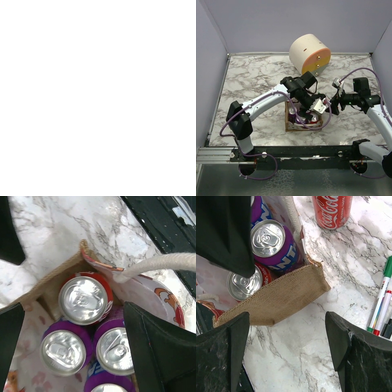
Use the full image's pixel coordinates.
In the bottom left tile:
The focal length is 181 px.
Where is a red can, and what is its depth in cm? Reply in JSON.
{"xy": [84, 299], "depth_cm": 19.8}
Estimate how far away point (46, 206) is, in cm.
31.6
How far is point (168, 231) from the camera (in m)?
0.291
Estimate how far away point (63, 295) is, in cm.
20.2
